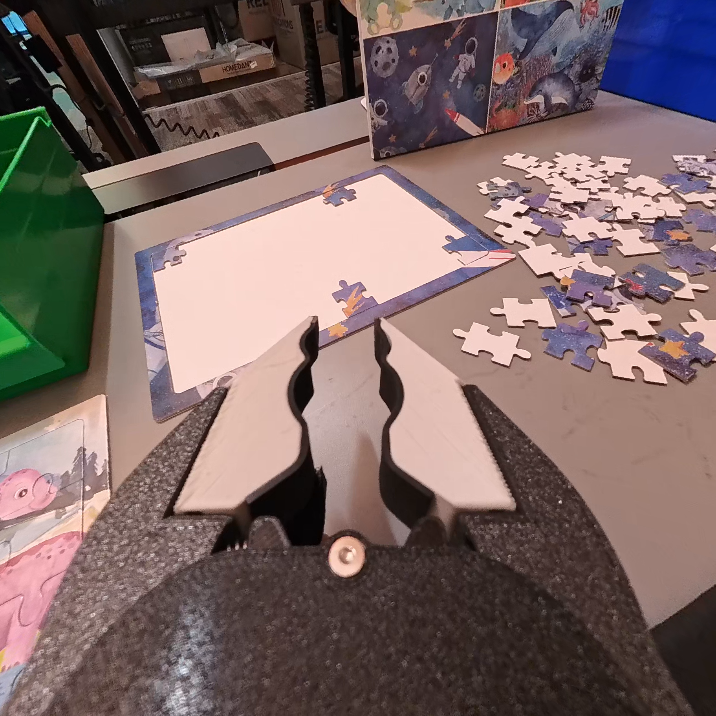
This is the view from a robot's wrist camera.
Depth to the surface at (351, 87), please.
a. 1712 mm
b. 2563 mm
a
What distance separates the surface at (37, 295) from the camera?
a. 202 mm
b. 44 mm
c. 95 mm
a
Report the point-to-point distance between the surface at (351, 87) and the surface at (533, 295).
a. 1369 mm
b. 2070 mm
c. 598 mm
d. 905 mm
b
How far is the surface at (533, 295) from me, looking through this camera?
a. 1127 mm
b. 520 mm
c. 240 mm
c
